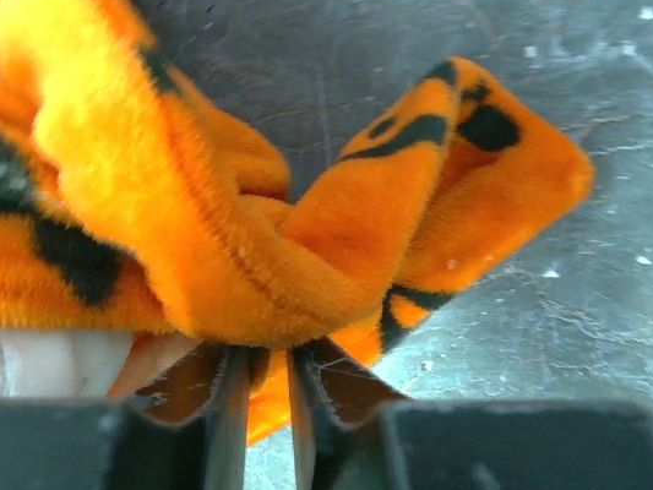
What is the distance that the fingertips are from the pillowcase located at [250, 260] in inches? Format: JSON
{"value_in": 1.8}
